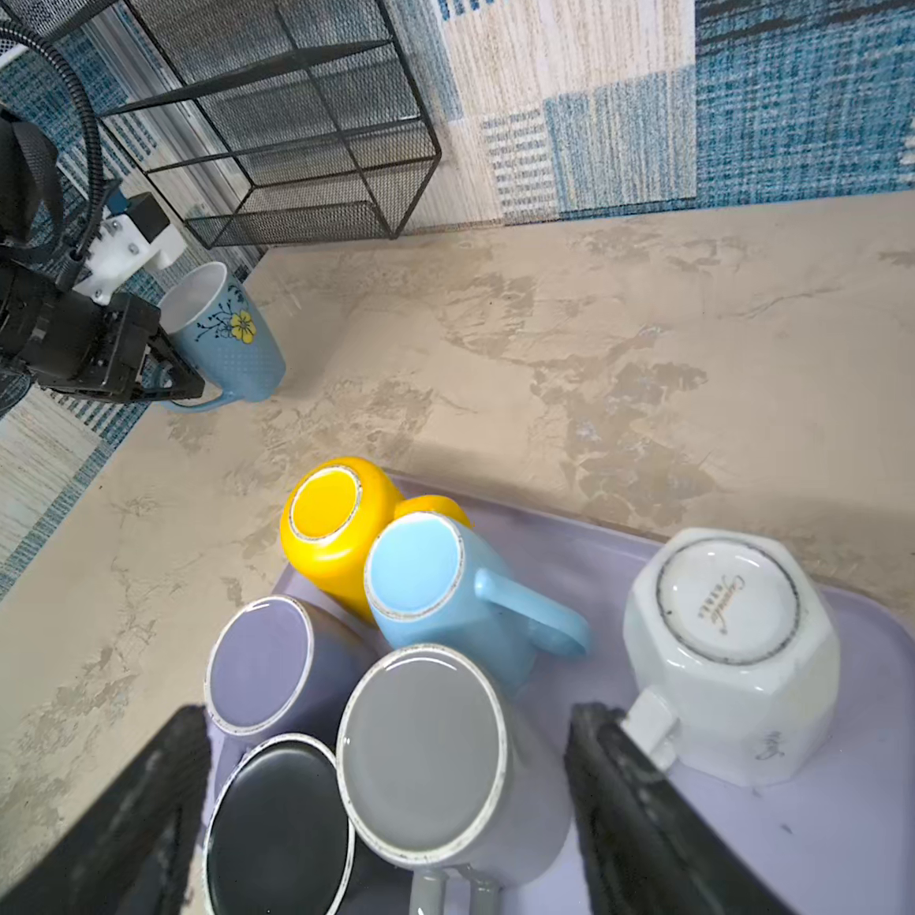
Operator: For a loop over y counting up from 0 in top-left-origin pixel coordinates, which is reached first, the blue floral mug seen at [226, 341] or the inverted grey mug seen at [423, 759]?
[1] the inverted grey mug
[2] the blue floral mug
Robot: 2
Operator: A rope from the camera is just long enough to reach the inverted grey mug seen at [423, 759]. Would it reach the blue floral mug seen at [226, 341] too?
[1] yes
[2] no
Robot: 2
Operator: Viewed from the camera, which direction does the blue floral mug seen at [226, 341] move if it trades places with the inverted grey mug seen at [423, 759]: left or right?
[1] right
[2] left
Robot: 1
Operator: If the screen darkens row by row starting at the bottom, which of the blue floral mug seen at [226, 341] or the inverted grey mug seen at [423, 759] goes dark first?
[1] the inverted grey mug
[2] the blue floral mug
Robot: 1
Operator: As the wrist camera sees it, which direction, right or left, takes the gripper away from contact with the blue floral mug seen at [226, 341]?
[1] right
[2] left
Robot: 1
Operator: Suppose the inverted grey mug seen at [423, 759] and the blue floral mug seen at [226, 341] were aligned directly in front of the lens, one behind the other. Which would be hidden, the blue floral mug seen at [226, 341] or the inverted grey mug seen at [423, 759]?
[1] the blue floral mug
[2] the inverted grey mug
Robot: 1
